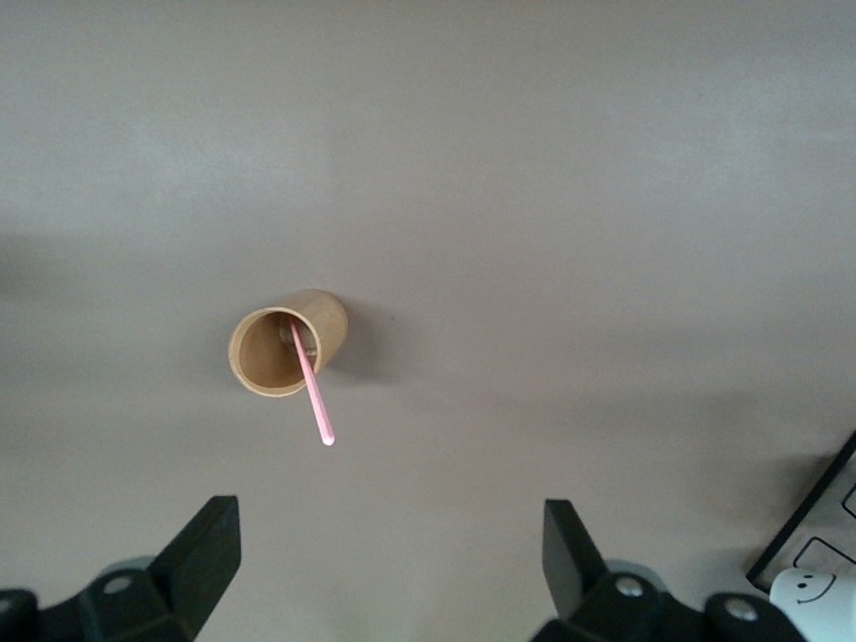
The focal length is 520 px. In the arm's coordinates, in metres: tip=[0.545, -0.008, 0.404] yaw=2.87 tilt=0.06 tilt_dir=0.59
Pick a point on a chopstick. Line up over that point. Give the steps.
Chopstick: pixel (312, 391)
Where the gripper would land: (431, 319)
Offset right in the picture: about -0.095 m
Offset up in the picture: about -0.037 m
Picture right, in the arm's axes = (cos(yaw), sin(yaw)) = (cos(2.87), sin(2.87)) = (-0.963, 0.268)
Picture up, in the arm's axes = (-sin(yaw), cos(yaw)) = (-0.268, -0.963)
Move = offset right * picture right + offset up * picture up = -0.095 * (-0.963, 0.268) + (-0.037) * (-0.268, -0.963) = (0.101, 0.010) m
Target = tip + move = (0.545, -0.008) + (0.101, 0.010) = (0.646, 0.002) m
Distance to move = sqrt(0.101^2 + 0.010^2) = 0.101 m
Lined up before moving (within 0.02 m)? 0.101 >= 0.02, so no
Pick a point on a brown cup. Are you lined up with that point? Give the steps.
Brown cup: pixel (316, 329)
Where the gripper would land: (431, 319)
Offset right in the picture: about -0.098 m
Offset up in the picture: about 0.008 m
Picture right, in the arm's axes = (cos(yaw), sin(yaw)) = (cos(2.87), sin(2.87)) = (-0.963, 0.268)
Picture up, in the arm's axes = (-sin(yaw), cos(yaw)) = (-0.268, -0.963)
Move = offset right * picture right + offset up * picture up = -0.098 * (-0.963, 0.268) + 0.008 * (-0.268, -0.963) = (0.092, -0.034) m
Target = tip + move = (0.545, -0.008) + (0.092, -0.034) = (0.637, -0.042) m
Distance to move = sqrt(0.092^2 + (-0.034)^2) = 0.098 m
Lined up (within 0.02 m)? 0.098 >= 0.02, so no
